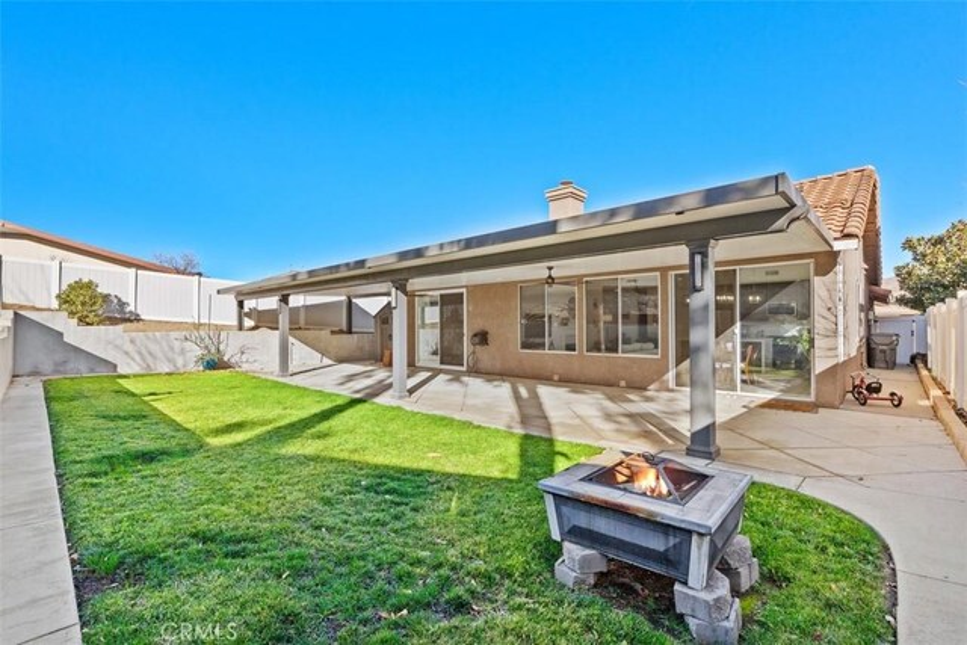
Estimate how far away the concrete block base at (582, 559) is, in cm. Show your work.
Endpoints: (562, 554), (607, 568)
True size ≈ 26.3 cm
Size in the image = √((607 − 562)² + (568 − 554)²) = 47 px
Focal length ≈ 460 px
Distance = focal length × true size / size in the image = 460 × 26.3 / 47 = 257.4 cm
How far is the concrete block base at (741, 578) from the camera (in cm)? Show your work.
Endpoints: (719, 571), (758, 561)
True size ≈ 22.0 cm
Size in the image = √((758 − 719)² + (571 − 561)²) = 40 px
Distance = focal length × true size / size in the image = 460 × 22.0 / 40 = 253.0 cm
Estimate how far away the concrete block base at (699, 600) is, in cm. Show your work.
Endpoints: (673, 598), (733, 598)
True size ≈ 28.0 cm
Size in the image = 733 − 673 = 60 px
Distance = focal length × true size / size in the image = 460 × 28.0 / 60 = 214.7 cm
